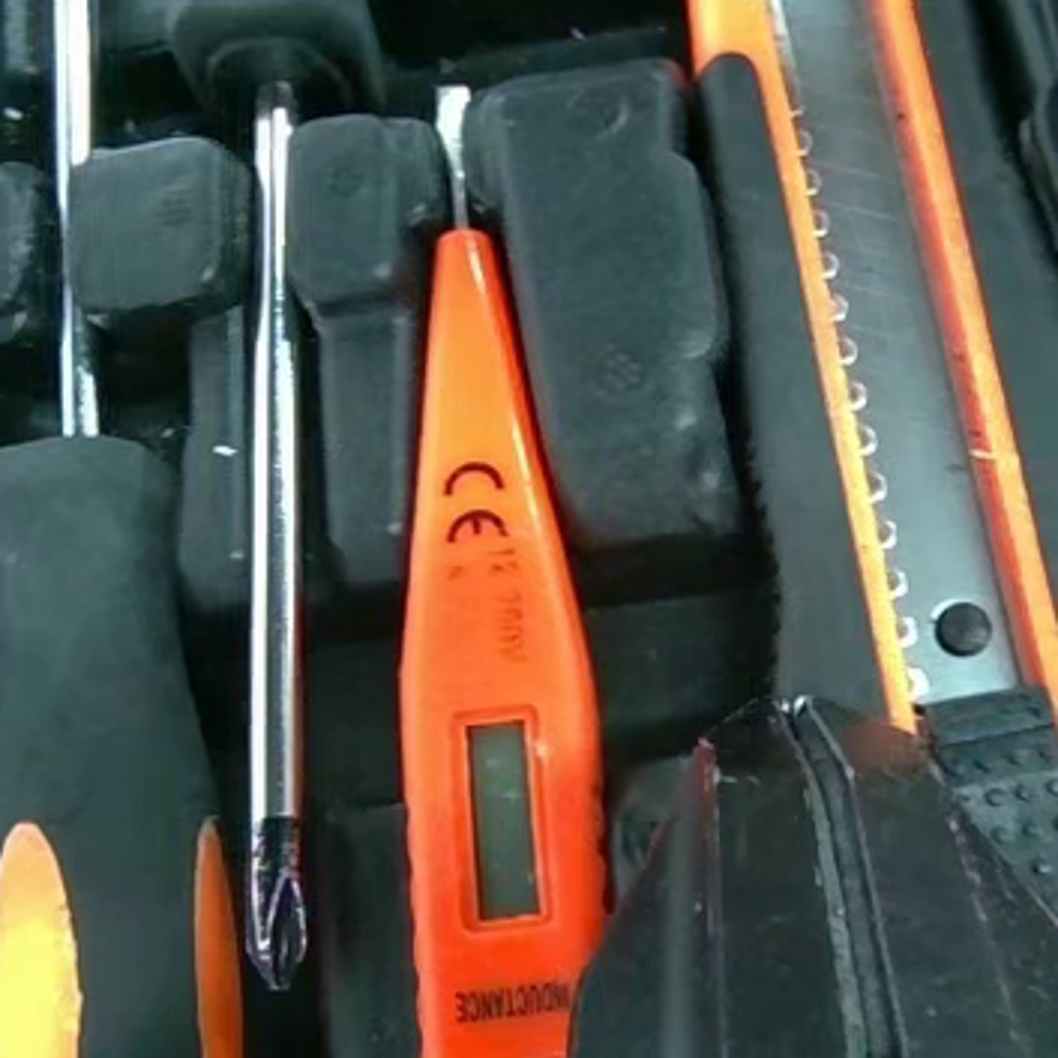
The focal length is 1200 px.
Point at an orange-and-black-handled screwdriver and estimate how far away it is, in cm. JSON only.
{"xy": [82, 975], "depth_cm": 10.0}
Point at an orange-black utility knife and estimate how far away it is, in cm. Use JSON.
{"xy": [942, 412], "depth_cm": 11.2}
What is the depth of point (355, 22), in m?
0.13
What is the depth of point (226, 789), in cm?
11.5
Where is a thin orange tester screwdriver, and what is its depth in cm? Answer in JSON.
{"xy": [505, 771], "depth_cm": 10.3}
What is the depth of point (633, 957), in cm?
6.9
